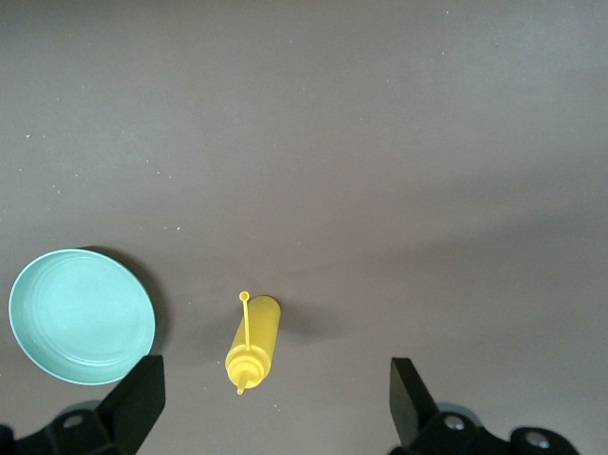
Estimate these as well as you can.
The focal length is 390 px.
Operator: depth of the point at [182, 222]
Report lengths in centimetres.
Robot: 51.2
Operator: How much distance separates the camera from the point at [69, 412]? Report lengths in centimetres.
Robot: 10.7
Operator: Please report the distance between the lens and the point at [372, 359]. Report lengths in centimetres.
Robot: 54.4
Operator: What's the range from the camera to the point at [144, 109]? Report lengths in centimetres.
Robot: 48.3
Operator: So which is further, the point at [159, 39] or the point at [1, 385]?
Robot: point at [1, 385]
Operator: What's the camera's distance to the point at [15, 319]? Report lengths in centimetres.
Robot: 52.4
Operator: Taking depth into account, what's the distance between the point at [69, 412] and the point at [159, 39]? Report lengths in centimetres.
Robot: 46.9
